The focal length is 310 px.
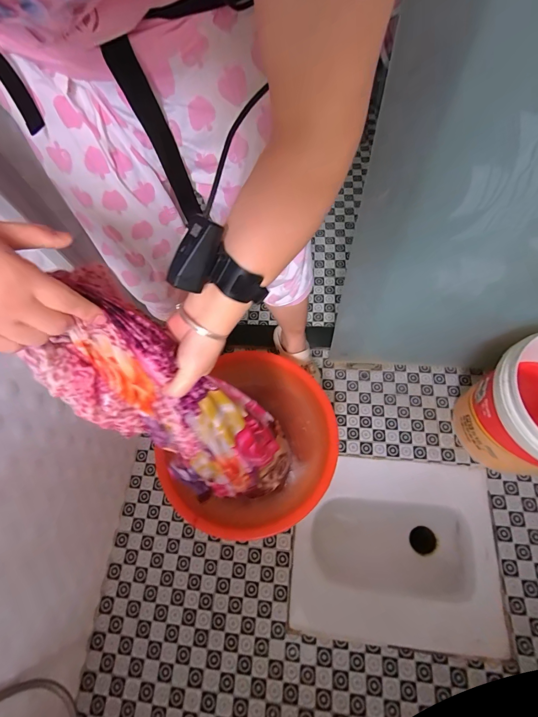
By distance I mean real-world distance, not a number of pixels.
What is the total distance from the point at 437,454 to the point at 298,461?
15.15 inches

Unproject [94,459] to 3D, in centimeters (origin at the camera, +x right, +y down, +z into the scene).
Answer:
(-41.5, 24.0, 74.2)

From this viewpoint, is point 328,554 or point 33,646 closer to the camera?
point 33,646

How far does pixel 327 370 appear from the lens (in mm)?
961

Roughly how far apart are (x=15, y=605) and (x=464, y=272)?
0.96m

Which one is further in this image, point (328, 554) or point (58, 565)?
point (328, 554)

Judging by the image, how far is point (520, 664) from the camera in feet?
2.26

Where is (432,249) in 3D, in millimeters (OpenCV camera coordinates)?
(271, -181, 520)

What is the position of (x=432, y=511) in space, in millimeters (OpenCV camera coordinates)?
(454, 427, 870)

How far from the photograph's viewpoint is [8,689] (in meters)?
0.53

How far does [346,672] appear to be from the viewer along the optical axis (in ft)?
2.29

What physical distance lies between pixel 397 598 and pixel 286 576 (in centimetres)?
28.3

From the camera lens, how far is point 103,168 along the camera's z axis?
427mm

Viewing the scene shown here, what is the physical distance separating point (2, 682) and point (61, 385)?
602 millimetres

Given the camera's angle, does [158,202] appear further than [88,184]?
Yes

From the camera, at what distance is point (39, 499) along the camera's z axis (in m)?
0.59

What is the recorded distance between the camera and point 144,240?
1.733 ft

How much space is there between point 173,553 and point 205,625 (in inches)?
6.85

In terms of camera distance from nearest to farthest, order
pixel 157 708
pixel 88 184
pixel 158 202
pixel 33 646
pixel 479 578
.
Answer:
pixel 88 184 → pixel 158 202 → pixel 33 646 → pixel 157 708 → pixel 479 578

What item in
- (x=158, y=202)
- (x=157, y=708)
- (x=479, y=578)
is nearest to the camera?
(x=158, y=202)

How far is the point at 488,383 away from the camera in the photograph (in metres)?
0.72

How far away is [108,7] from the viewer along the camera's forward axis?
0.26 meters

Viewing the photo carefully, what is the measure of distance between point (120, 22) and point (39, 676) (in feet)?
3.25
